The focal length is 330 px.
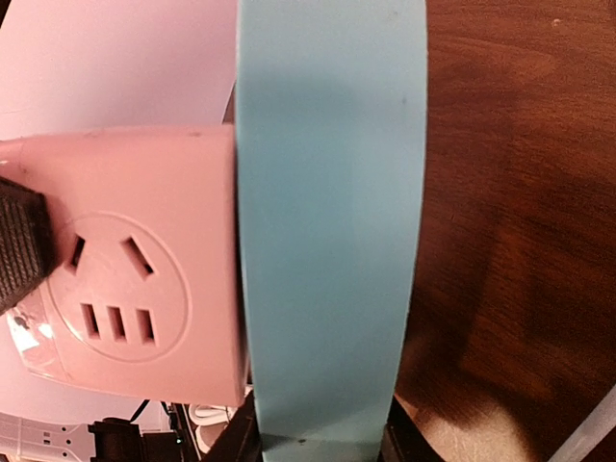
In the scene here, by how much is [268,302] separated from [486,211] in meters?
0.086

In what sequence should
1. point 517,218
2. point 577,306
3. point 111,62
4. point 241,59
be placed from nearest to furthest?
point 241,59
point 577,306
point 517,218
point 111,62

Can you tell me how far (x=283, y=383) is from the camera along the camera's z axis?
0.207 feet

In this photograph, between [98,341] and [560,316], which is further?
[560,316]

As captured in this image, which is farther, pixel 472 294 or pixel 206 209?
pixel 472 294

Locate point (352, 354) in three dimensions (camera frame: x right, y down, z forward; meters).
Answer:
(0.008, 0.025, 0.061)

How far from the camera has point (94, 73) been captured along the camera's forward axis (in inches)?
13.78

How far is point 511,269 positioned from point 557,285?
0.018 m

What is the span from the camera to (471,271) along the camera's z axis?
107mm

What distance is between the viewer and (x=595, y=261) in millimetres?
70

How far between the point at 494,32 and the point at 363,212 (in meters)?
0.114

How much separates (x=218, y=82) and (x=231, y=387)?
454 mm

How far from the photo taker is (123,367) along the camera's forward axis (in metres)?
0.059

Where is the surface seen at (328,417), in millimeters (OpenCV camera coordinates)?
(4, 43, 66)

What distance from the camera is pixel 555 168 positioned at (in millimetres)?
83

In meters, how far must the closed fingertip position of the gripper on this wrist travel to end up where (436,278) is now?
0.064

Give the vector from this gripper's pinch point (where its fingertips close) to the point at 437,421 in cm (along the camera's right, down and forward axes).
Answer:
(4.7, 2.0, 1.3)

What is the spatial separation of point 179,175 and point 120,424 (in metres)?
0.480

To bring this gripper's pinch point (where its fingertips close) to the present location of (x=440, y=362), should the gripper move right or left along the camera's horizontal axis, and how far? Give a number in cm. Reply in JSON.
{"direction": "right", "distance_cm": 4.7}

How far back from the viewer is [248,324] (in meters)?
0.059

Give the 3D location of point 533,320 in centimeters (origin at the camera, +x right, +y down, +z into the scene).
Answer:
(7.0, 2.9, 8.4)

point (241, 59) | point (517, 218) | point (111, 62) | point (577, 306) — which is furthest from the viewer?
point (111, 62)

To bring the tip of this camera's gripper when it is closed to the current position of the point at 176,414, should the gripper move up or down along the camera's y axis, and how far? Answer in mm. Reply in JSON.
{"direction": "down", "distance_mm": 236}

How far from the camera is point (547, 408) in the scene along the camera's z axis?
0.238 feet

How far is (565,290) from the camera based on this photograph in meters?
0.077

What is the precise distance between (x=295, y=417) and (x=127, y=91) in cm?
46.8
